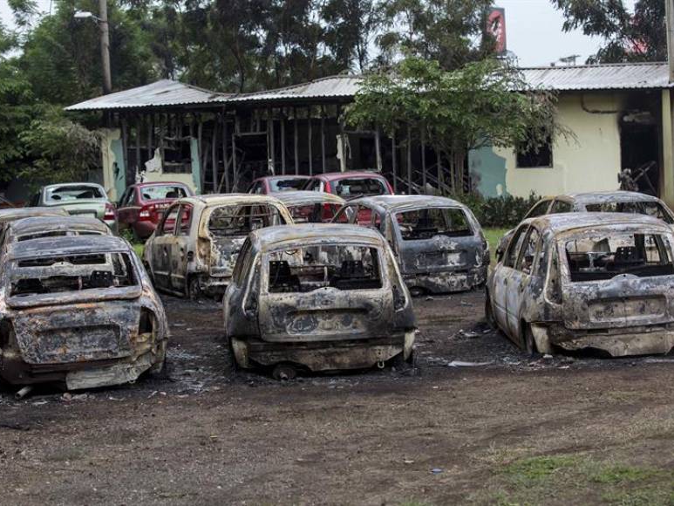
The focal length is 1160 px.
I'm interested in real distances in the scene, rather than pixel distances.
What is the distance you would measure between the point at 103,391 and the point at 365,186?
14.9 metres

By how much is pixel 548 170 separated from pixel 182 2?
74.4ft

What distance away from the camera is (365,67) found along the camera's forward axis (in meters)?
48.3

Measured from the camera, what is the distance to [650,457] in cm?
677

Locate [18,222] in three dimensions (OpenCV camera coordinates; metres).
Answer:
(-4.11, -0.40, 14.95)

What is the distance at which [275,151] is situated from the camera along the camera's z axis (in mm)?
35249

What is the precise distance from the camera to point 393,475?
22.3 ft

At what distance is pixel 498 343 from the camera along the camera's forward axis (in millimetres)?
11907

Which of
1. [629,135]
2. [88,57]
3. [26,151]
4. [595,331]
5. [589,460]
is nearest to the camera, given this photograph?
[589,460]

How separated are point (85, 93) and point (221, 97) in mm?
12836

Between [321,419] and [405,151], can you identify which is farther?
[405,151]

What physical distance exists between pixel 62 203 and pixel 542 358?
1757 centimetres

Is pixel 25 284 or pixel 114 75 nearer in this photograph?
pixel 25 284

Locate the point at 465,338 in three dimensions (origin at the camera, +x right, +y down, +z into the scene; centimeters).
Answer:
(138, 92, 1248)

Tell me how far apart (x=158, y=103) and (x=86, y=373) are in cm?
2493

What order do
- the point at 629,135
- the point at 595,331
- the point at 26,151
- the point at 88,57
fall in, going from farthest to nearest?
the point at 88,57, the point at 26,151, the point at 629,135, the point at 595,331

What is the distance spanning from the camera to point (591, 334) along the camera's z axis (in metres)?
10.4

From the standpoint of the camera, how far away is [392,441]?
7.69 m

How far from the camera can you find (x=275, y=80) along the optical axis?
4922 centimetres

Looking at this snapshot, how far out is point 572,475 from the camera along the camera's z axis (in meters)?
6.50

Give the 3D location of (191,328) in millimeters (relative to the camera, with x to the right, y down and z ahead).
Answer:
(-1751, 907, 13906)

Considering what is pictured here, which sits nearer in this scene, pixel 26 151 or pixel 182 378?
pixel 182 378

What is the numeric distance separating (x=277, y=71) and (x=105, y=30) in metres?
12.1
